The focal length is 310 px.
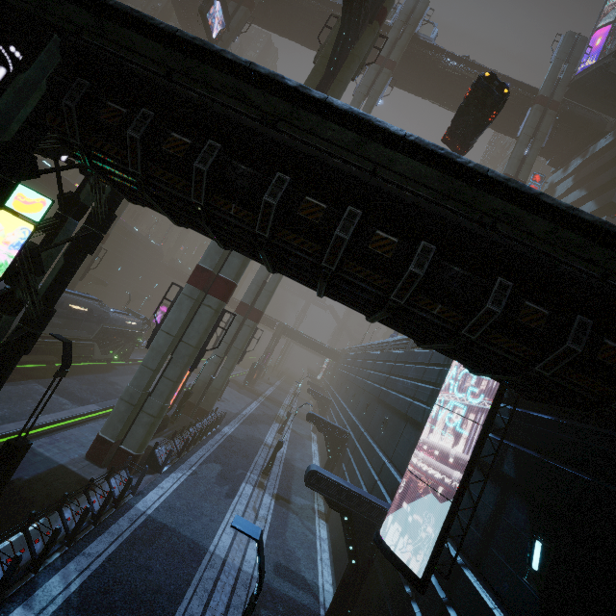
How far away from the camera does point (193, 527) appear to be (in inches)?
518

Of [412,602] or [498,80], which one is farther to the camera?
[498,80]

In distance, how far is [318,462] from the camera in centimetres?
2997

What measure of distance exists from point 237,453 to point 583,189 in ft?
134

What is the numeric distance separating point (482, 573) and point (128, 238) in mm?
56159

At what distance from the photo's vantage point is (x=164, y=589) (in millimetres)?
9875

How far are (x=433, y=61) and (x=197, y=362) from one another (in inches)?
1471

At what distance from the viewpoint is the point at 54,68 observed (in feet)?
19.8

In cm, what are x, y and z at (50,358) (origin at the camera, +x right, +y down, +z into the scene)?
(-1951, 383, 2334)

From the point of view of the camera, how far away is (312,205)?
525 cm

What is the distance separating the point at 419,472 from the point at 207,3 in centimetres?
3690

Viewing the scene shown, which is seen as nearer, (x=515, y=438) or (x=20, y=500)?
(x=515, y=438)

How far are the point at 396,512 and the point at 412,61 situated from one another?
4063 cm

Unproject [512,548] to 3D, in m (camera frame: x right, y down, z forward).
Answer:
(4.46, 5.24, 6.72)

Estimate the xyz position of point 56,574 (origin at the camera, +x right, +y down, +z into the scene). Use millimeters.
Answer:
(-7131, 7540, 8727)

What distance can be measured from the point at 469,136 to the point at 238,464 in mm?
24156

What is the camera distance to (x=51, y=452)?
13250 mm

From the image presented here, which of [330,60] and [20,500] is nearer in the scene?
[20,500]

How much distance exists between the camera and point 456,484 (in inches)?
373

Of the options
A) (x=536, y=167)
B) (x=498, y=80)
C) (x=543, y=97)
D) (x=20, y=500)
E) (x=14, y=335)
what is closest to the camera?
(x=14, y=335)

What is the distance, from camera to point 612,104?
2777 centimetres

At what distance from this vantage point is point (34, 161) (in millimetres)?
6059

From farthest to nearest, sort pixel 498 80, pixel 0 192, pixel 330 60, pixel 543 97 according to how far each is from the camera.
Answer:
pixel 543 97, pixel 330 60, pixel 498 80, pixel 0 192
